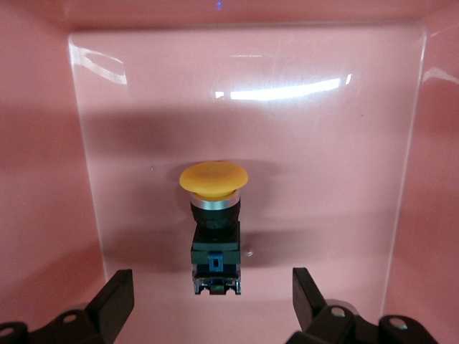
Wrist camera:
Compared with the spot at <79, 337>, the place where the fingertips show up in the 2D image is higher.
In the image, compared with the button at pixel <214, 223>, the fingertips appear lower.
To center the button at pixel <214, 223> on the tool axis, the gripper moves 0.1 inches right and 1.2 inches up.
